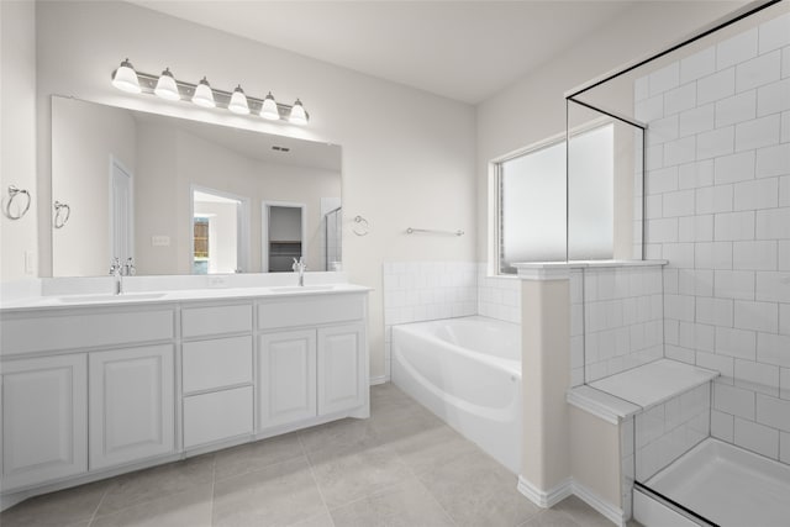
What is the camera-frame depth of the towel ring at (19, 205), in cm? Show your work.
Edge pixels: (14, 185), (14, 220)
Real size across the line of sight ≈ 17.3 cm
Size in the image = 220 - 185 = 35 px
Focal length ≈ 340 px
Depth = focal length × real size / size in the image = 340 × 17.3 / 35 = 168.1 cm
